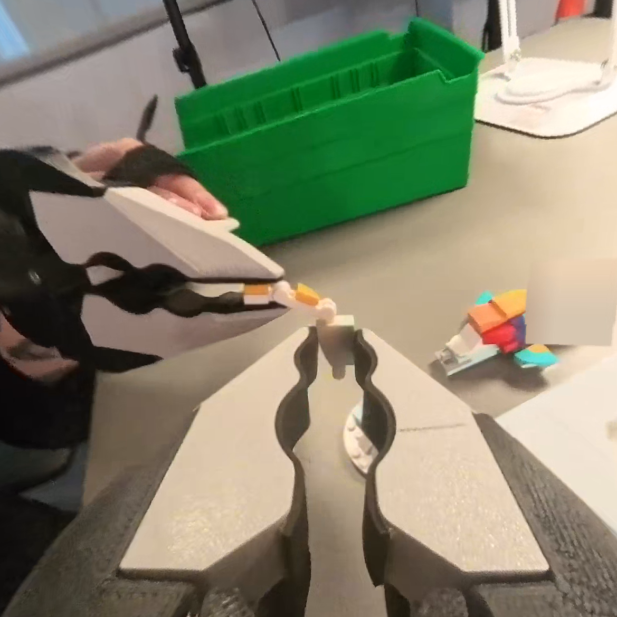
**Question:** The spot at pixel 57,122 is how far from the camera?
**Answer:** Approximately 251.0 cm

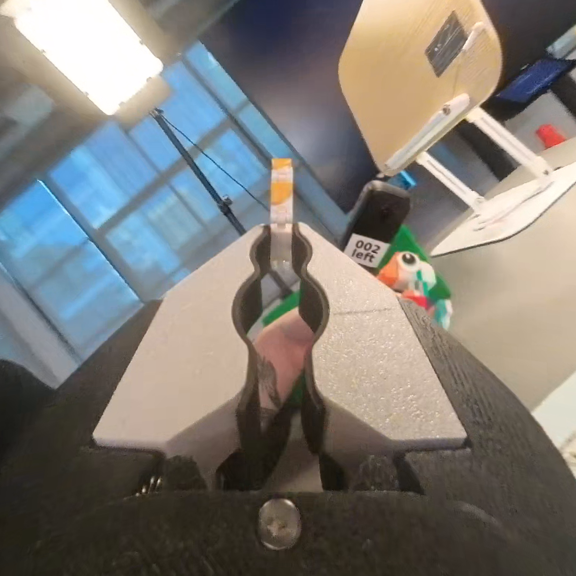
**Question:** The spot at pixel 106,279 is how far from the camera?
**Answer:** Approximately 311.3 cm

